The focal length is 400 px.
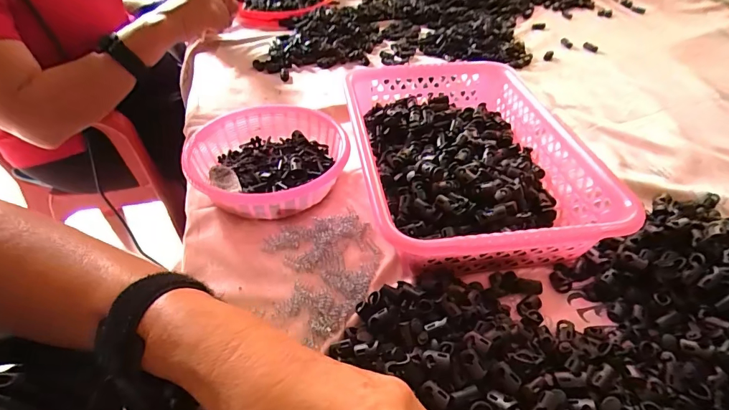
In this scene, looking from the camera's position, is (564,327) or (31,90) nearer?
(564,327)

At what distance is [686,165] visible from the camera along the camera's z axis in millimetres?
484

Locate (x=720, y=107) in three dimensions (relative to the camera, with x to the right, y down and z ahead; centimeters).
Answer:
(51.6, -14.2, 58.5)

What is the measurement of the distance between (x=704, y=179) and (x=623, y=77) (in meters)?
0.269

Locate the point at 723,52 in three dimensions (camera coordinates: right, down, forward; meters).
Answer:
(0.661, -0.280, 0.742)

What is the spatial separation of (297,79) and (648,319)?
1.838 ft

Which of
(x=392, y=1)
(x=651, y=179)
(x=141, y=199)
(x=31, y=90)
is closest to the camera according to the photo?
(x=651, y=179)

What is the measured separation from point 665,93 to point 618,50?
176 mm

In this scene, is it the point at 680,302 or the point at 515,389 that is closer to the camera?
the point at 515,389

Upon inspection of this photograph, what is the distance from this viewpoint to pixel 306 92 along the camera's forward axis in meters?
0.627

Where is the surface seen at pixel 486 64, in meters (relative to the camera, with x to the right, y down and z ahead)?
(0.160, -0.183, 0.527)

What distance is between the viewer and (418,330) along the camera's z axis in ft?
1.001

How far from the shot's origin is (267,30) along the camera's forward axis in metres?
0.811

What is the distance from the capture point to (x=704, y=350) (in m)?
0.287

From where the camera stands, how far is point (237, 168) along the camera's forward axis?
0.454 meters

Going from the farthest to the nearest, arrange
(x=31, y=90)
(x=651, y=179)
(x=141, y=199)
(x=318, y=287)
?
(x=141, y=199) → (x=31, y=90) → (x=651, y=179) → (x=318, y=287)

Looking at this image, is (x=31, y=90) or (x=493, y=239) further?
(x=31, y=90)

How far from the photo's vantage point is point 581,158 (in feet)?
1.278

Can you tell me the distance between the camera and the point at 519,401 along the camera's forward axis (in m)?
0.258

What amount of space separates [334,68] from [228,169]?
0.313 meters

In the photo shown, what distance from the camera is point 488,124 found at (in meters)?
0.479

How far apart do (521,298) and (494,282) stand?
25mm

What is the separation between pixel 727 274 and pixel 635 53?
582 millimetres
